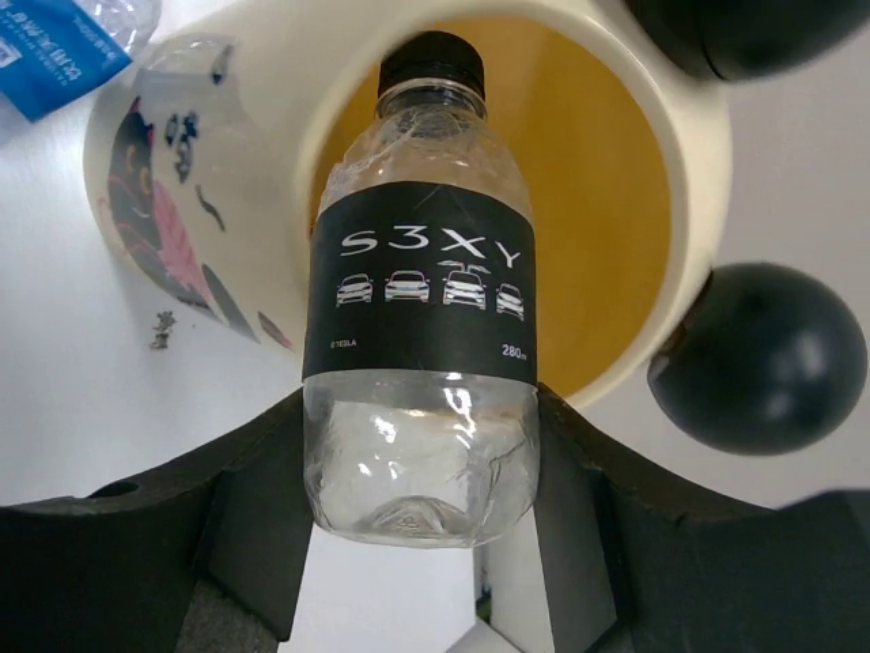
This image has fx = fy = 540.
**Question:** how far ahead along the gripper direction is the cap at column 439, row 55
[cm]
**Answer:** 7.0 cm

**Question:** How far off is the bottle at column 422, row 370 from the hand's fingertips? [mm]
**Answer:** 42 mm

